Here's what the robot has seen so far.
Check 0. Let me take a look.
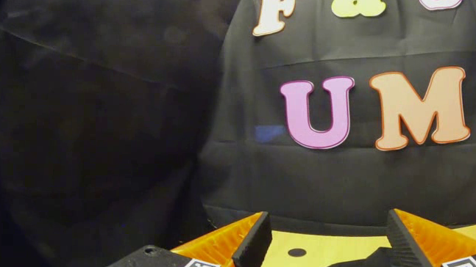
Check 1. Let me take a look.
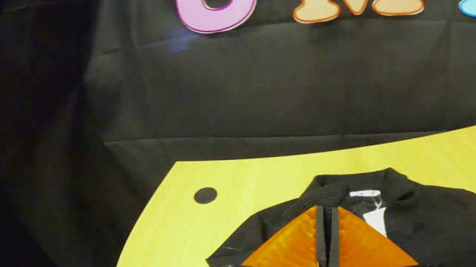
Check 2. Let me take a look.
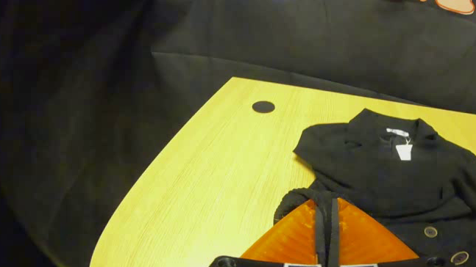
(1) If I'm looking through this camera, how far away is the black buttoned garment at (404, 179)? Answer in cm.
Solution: Somewhere near 26.6 centimetres.
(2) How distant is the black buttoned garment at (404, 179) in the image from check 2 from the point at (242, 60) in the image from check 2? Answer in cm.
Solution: I'd say 68.1 centimetres.
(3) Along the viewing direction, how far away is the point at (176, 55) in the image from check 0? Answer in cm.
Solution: I'd say 80.9 centimetres.
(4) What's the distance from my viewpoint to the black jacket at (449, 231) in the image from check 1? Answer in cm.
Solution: It's about 19.0 centimetres away.
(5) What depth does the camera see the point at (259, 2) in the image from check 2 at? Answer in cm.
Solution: It's about 63.9 centimetres away.
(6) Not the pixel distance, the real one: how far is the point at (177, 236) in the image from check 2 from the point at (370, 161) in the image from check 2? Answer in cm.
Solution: That's roughly 30.8 centimetres.
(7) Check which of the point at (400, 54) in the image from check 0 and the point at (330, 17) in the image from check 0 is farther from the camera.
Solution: The farther one is the point at (330, 17) in the image from check 0.
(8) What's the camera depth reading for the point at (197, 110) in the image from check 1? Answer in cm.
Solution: Around 70.8 centimetres.
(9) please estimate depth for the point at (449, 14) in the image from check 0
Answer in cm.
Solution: 44.0 centimetres or so.
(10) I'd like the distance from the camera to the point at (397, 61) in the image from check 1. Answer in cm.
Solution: About 44.1 centimetres from the camera.
